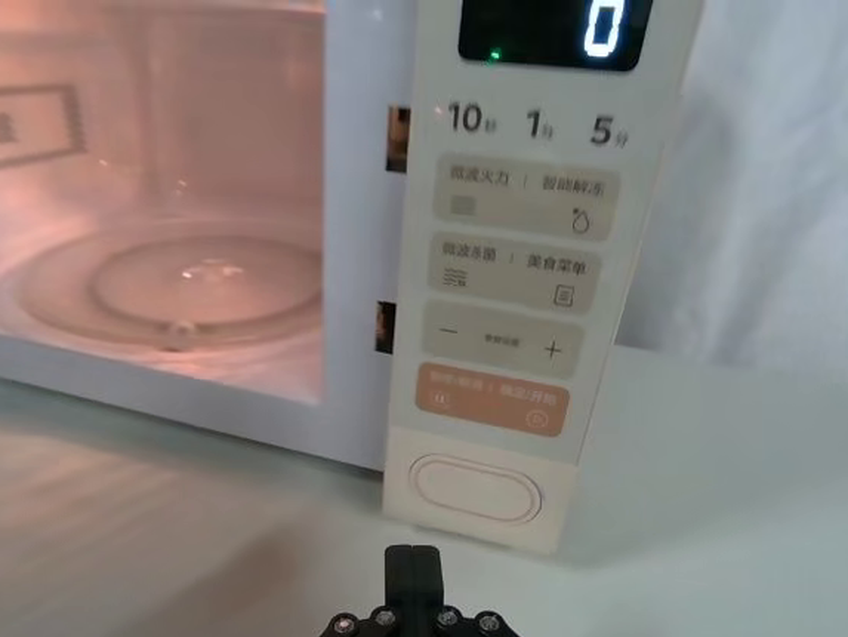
The orange key, length end to end, in centimeters? Digits only.
5.8
The button — how long is it, in centimeters? Digits only.
5.8
